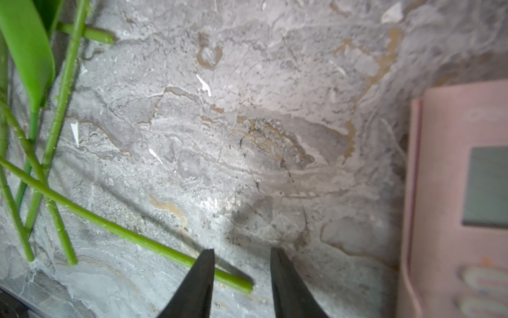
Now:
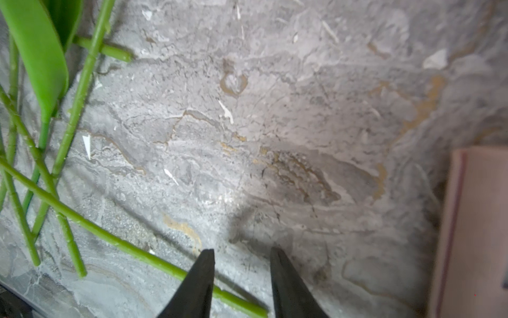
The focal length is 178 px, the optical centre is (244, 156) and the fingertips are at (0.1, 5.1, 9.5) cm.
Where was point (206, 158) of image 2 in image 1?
[187, 133]
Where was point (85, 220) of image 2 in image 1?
[79, 208]
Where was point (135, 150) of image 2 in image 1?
[121, 133]
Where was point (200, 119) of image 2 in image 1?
[180, 95]
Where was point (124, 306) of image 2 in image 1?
[116, 295]
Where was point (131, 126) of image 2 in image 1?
[116, 109]
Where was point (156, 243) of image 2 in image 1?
[144, 225]
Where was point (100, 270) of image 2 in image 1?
[92, 260]
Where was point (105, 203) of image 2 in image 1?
[95, 190]
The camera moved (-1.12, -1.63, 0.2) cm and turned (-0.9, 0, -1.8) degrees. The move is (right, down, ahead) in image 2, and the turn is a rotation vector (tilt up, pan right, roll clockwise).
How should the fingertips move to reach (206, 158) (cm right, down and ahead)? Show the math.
Match in image 1: (187, 133)
Lens distortion: small, but non-square pixels can throw off triangulation
Estimated depth: about 10.3 cm
Right of the camera = (x - centre x) * depth / focal length = (206 - 244) * 10.3 / 178 = -2.2 cm
Down from the camera = (y - centre y) * depth / focal length = (158 - 156) * 10.3 / 178 = 0.1 cm
Offset = (right, down, depth) - fingertips = (-2.2, 0.1, 10.3) - (0.1, 5.1, 9.5) = (-2.3, -5.0, 0.8) cm
Between the fingers? no
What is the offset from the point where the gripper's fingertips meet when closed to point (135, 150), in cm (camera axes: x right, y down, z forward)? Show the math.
Match in image 1: (121, 133)
Lens distortion: small
Corrected for the turn = (121, 133) rotated by (0.9, 0, 1.8) degrees = (122, 126)
Parallax in y = 126 - 150 = -24 px
Pixels from centre = 126 - 156 = -30 px
Depth = (focal length * move down - pixels from centre * move ahead) / parallax = (178 * (-1.63) - (-30) * 0.2) / (-24) = (-290.14 - (-6)) / (-24) = -284.14 / (-24) = 11.8 cm
Right of the camera = (x - centre x) * depth / focal length = (135 - 244) * 11.8 / 178 = -7.2 cm
Down from the camera = (y - centre y) * depth / focal length = (150 - 156) * 11.8 / 178 = -0.4 cm
Offset = (right, down, depth) - fingertips = (-7.2, -0.4, 11.8) - (0.1, 5.1, 9.5) = (-7.3, -5.5, 2.3) cm
Between the fingers? no
